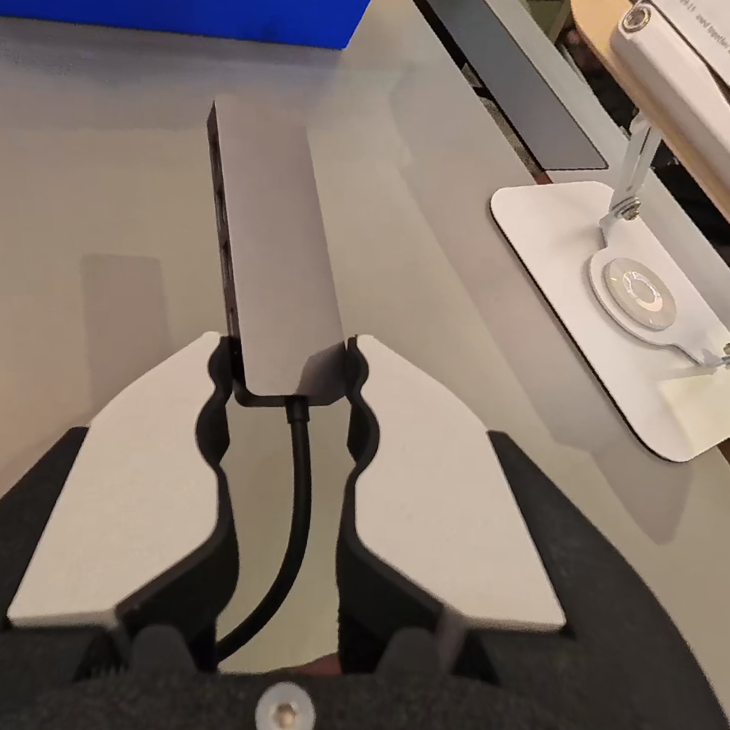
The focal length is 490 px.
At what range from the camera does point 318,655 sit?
189 mm

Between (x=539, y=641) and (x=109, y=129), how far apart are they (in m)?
0.313

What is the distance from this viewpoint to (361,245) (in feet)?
1.016

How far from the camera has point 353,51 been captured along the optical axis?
413mm

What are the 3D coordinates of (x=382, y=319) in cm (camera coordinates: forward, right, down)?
(28.9, 0.7, -2.6)

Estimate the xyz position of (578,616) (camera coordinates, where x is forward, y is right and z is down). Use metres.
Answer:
(0.066, 0.026, 0.032)

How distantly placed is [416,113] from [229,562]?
413 millimetres

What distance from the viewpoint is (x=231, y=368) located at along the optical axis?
0.122m

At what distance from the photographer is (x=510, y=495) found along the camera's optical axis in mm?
83

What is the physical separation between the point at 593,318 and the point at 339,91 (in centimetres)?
25.0

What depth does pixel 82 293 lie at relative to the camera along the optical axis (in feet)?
0.696

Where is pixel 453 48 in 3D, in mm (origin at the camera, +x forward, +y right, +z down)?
(501, 79, -306)

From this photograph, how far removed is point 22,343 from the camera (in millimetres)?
189

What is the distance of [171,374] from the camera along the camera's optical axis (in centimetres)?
10.3

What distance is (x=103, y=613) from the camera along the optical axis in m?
0.057
